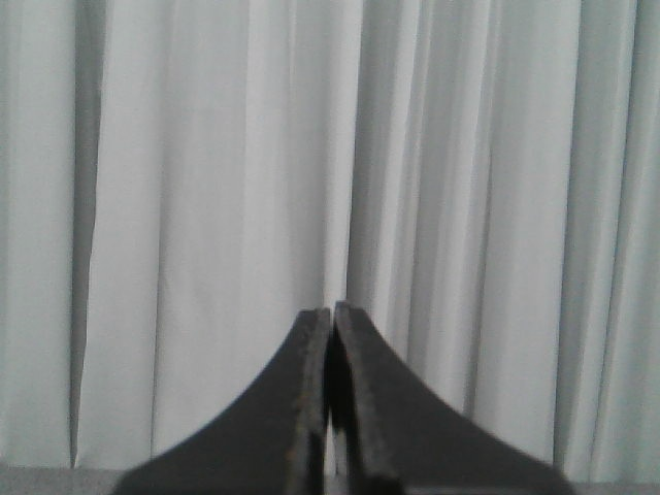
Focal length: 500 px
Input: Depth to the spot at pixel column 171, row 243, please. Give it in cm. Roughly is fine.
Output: ~66 cm
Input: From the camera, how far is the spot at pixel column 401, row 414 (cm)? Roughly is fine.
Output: ~7 cm
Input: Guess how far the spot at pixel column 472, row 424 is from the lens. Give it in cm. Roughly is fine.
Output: ~7 cm
